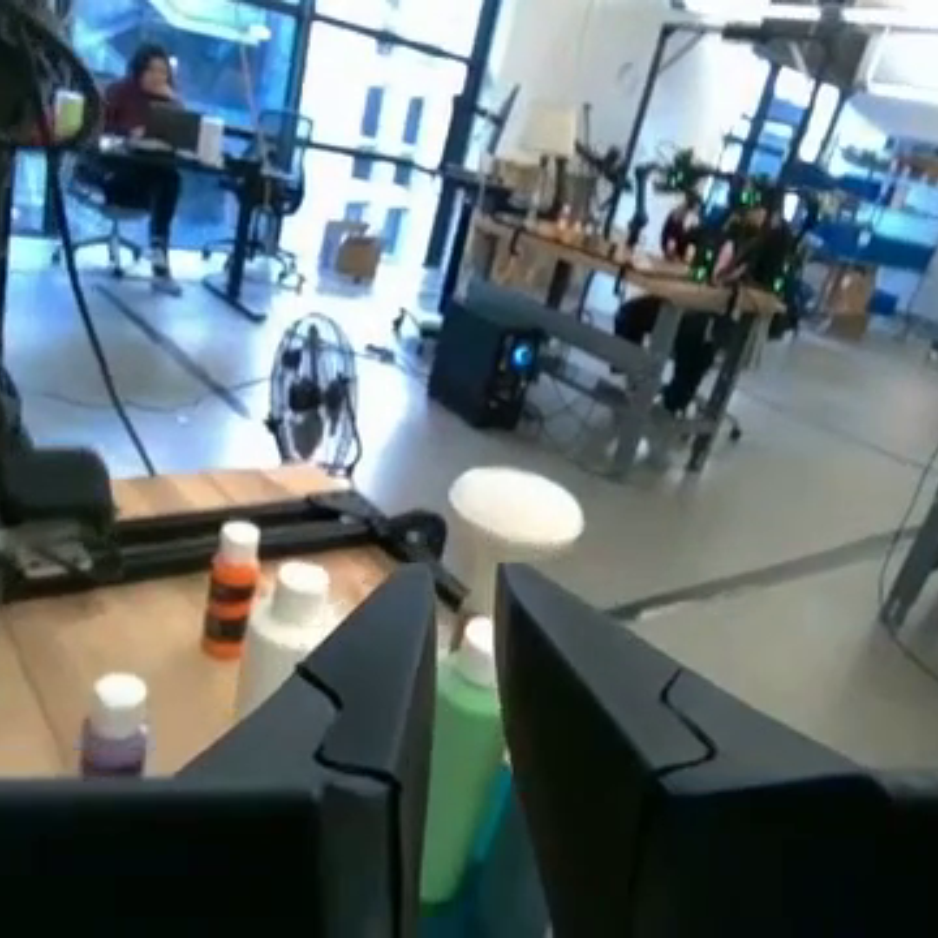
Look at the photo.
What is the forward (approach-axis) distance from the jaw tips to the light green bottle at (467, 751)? 252 mm along the approach axis.
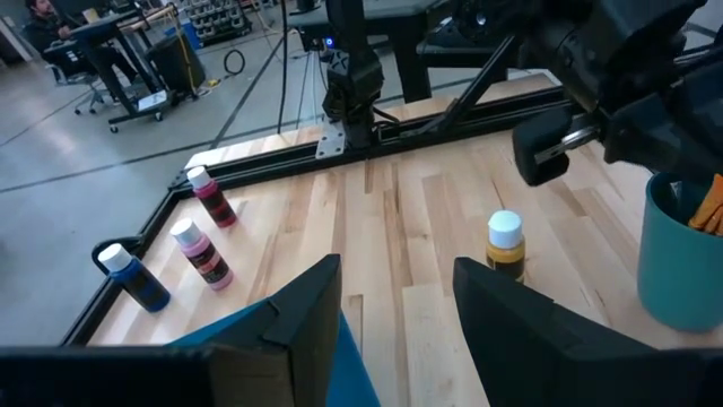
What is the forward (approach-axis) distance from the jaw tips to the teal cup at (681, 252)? 127 mm along the approach axis.
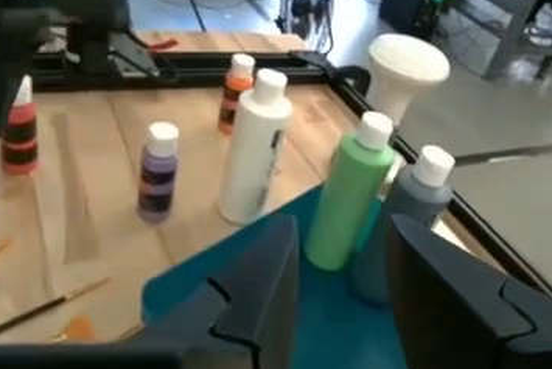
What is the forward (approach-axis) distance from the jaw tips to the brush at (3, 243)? 279 mm along the approach axis.
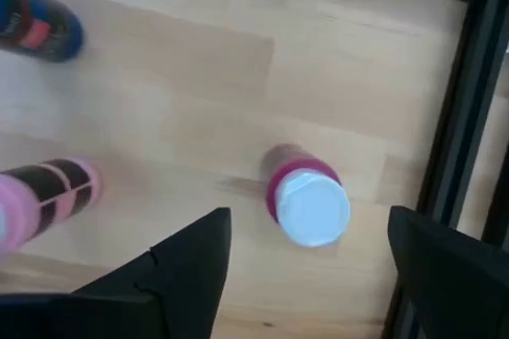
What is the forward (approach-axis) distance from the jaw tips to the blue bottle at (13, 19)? 56 mm along the approach axis.
